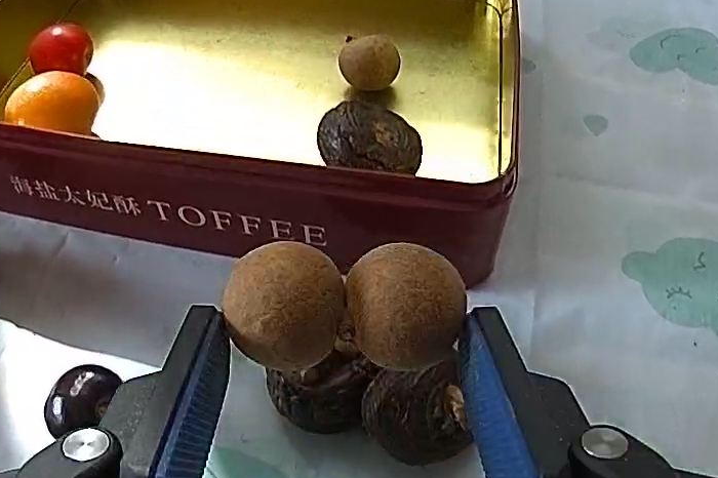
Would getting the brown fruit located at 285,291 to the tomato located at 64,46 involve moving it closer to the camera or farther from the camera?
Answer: farther
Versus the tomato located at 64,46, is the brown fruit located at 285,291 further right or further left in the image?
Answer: right
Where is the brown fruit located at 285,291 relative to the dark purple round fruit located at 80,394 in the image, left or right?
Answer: right
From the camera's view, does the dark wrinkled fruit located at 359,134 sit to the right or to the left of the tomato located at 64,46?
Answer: right
